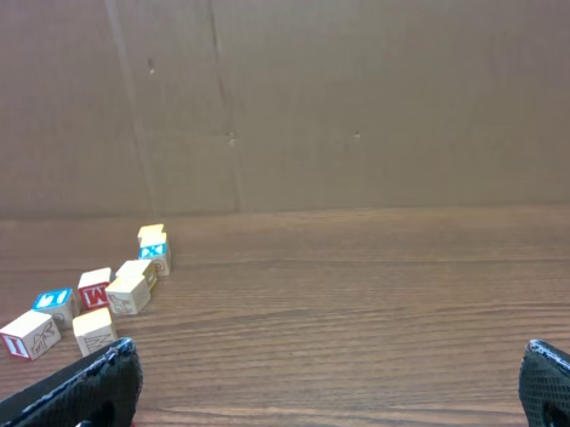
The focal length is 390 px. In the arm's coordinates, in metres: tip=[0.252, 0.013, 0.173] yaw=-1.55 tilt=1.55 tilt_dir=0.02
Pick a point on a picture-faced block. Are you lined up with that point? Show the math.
Picture-faced block: pixel (55, 302)
Where the gripper would land if it went straight down: below the image
Error right in the image ≈ -0.281 m
Error up in the image ≈ 0.242 m
Image right, in the arm's axes = (cos(yaw), sin(yaw)) = (cos(-1.55), sin(-1.55)) = (0.021, -1.000)
Image up, in the arm's axes = (-sin(yaw), cos(yaw)) = (1.000, 0.021)
Move = error right × image right + error up × image up = -0.281 × (0.021, -1.000) + 0.242 × (1.000, 0.021) = (0.236, 0.286) m
New position = tip + move = (0.252, 0.013) + (0.236, 0.286) = (0.488, 0.299) m
Distance to move = √(0.236² + 0.286²) = 0.371 m
Lined up (within 0.02 m)? 0.371 ≥ 0.02, so no
